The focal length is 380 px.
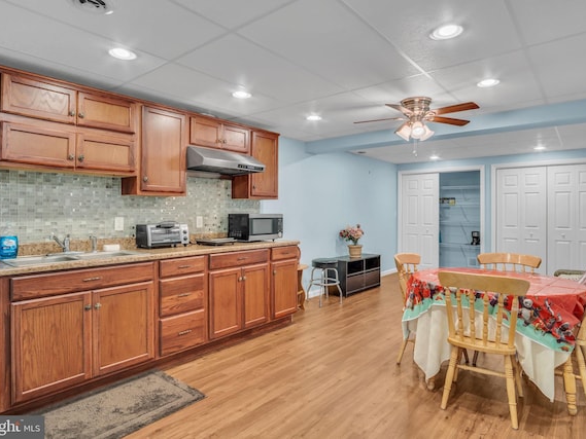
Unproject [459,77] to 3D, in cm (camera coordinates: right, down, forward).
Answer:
(129, -110, 288)

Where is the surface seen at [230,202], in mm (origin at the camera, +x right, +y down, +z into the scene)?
(-750, -210, 4541)

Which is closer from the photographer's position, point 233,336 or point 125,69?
point 125,69

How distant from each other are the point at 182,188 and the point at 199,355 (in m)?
1.55

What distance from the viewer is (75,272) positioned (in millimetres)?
2588

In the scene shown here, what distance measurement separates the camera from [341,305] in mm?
5121

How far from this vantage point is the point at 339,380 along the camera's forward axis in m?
2.85

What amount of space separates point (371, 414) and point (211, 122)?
299 centimetres

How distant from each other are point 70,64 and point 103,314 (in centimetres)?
179

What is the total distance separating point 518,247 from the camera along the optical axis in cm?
655

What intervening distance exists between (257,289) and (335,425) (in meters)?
1.82

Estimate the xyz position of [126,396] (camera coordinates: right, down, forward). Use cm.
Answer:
(-114, 122, 262)

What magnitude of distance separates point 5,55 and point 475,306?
3.57m

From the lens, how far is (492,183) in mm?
6766

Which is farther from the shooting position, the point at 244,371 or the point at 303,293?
the point at 303,293

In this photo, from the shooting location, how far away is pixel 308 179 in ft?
18.5

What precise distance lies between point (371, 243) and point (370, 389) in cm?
464

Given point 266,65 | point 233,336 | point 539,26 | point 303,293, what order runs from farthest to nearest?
1. point 303,293
2. point 233,336
3. point 266,65
4. point 539,26

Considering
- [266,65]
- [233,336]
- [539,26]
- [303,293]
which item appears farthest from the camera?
[303,293]

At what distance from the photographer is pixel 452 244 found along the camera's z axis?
8.32m

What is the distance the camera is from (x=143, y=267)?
117 inches

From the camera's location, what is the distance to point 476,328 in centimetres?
253

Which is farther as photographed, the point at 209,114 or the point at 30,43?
the point at 209,114
